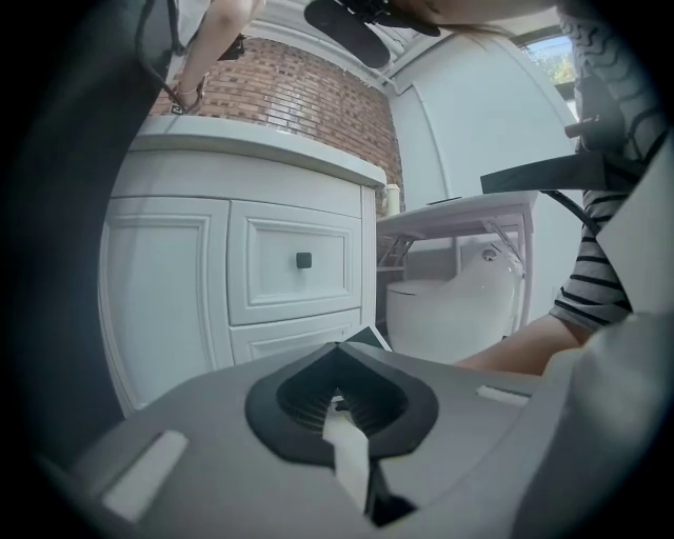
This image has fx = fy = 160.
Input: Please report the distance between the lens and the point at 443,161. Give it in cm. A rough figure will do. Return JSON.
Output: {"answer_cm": 93}
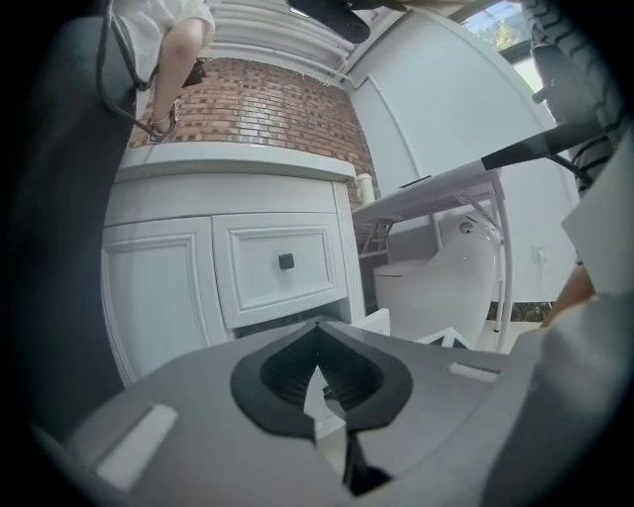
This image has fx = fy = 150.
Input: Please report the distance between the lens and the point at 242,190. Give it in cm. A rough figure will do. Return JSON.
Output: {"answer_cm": 28}
